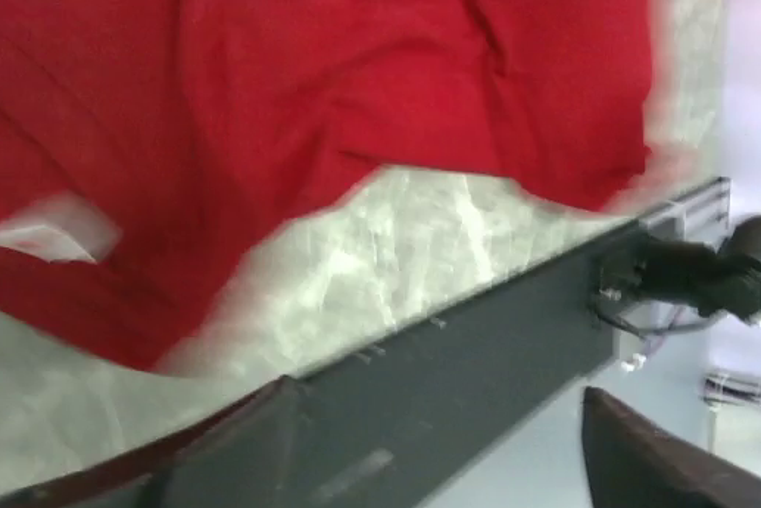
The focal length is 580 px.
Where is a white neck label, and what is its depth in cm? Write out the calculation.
Pixel: (50, 236)
Edge pixels: (54, 261), (56, 198)
Span in pixels = √((56 − 54)² + (261 − 198)²) = 63 px
Physical span ≈ 2.2 cm
Distance = focal length × physical span / span in pixels = 580 × 2.2 / 63 = 20.3 cm
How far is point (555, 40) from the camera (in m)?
0.363
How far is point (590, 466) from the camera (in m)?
0.135
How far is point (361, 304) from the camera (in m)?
0.319
